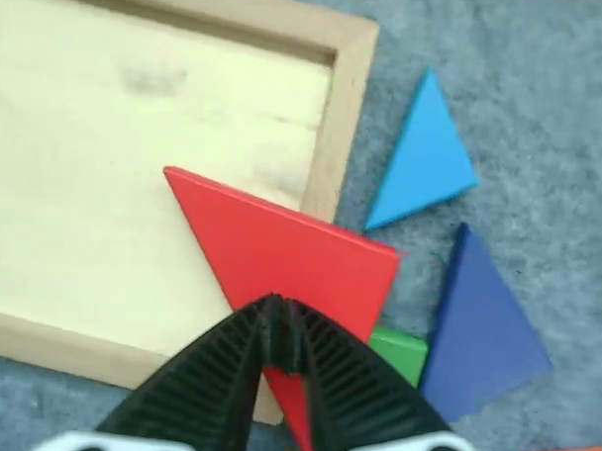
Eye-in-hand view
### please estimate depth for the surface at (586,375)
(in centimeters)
12.6 cm

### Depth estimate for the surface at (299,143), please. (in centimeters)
12.1 cm

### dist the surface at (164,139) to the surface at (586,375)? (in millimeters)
136 mm

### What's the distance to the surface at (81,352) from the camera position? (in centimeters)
13.3 cm

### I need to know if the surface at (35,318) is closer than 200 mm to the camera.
yes

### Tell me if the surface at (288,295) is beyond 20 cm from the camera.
no

